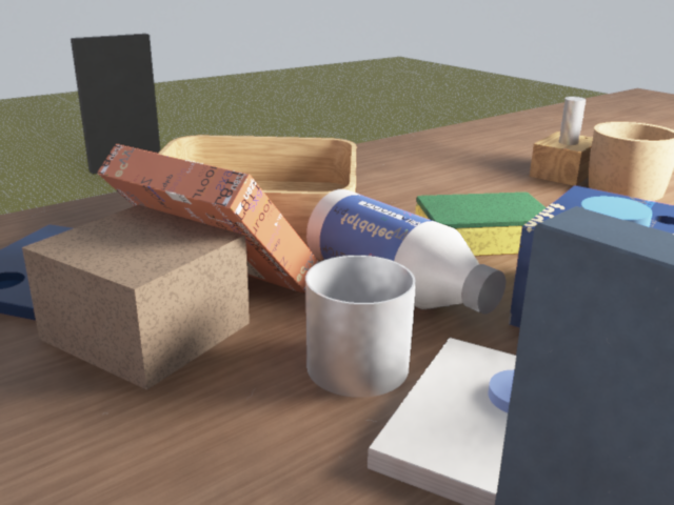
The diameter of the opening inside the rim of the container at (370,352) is 0.060 m.
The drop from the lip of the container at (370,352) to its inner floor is 0.054 m.
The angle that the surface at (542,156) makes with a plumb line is 0°.
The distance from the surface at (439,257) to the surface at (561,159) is 0.354 m.
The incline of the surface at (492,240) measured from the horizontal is 90°.
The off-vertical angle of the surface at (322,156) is 0°.
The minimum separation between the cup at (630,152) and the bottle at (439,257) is 0.285 m.
